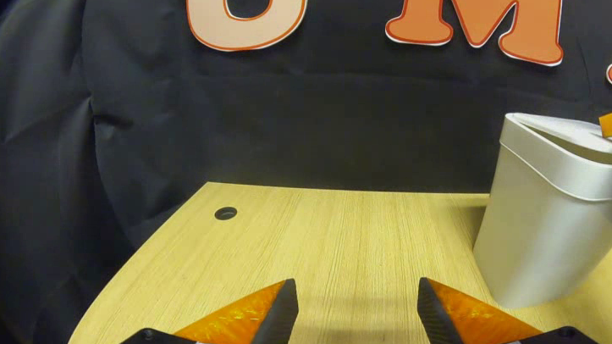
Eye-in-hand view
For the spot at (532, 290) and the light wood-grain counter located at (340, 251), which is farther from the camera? The light wood-grain counter located at (340, 251).
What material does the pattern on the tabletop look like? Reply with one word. Wood
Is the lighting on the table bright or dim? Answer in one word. Bright
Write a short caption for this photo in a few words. Gripper facing a table and bin
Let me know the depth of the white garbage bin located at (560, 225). The camera is 0.199 metres from the white garbage bin located at (560, 225).
